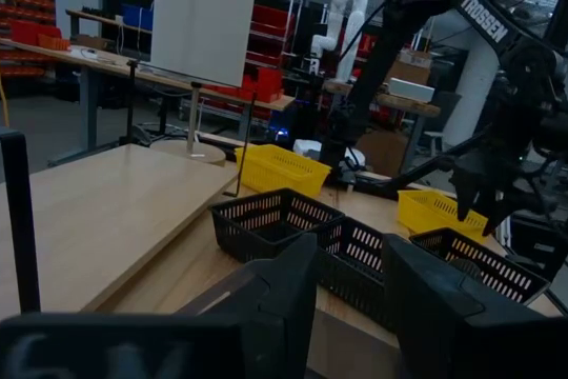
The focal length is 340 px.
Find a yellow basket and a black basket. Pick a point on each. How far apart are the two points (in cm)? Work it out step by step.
Yellow basket: pixel (277, 168), depth: about 60.7 cm
Black basket: pixel (261, 221), depth: about 51.1 cm
Offset in the image plane: about 8.6 cm
Depth offset = 60.7 - 51.1 = 9.6 cm
Distance = sqrt(offset in the image plane^2 + depth offset^2) = sqrt(8.6^2 + 9.6^2) = 12.9 cm
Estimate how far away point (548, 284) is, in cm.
45.7
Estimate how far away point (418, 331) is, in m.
0.078
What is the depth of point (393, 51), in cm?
64.0
